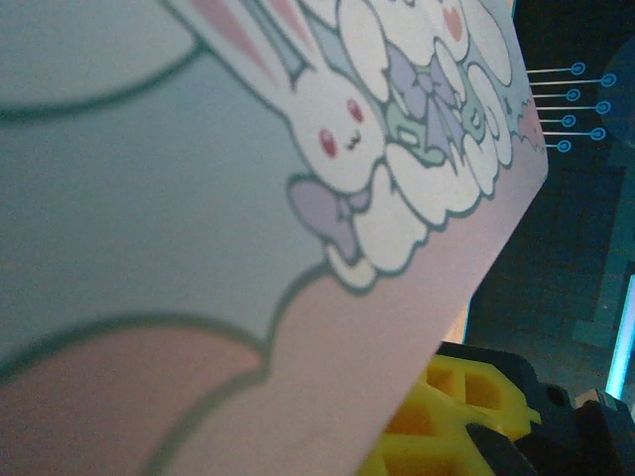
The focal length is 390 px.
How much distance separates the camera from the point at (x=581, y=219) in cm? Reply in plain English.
Somewhere near 56.9cm.
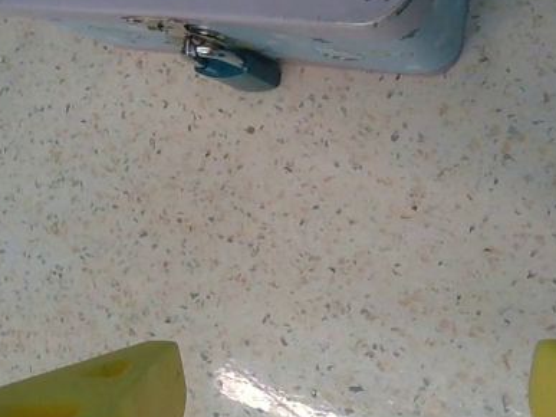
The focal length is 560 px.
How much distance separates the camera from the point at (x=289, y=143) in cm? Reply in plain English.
Somewhere near 22.9cm.
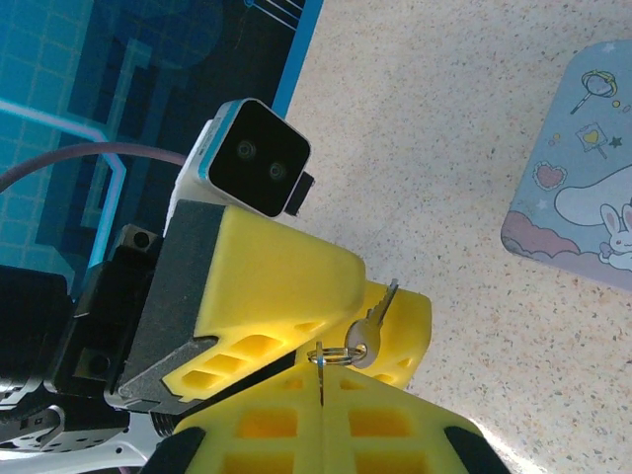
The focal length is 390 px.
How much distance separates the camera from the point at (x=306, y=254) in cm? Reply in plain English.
Somewhere near 9.4cm.
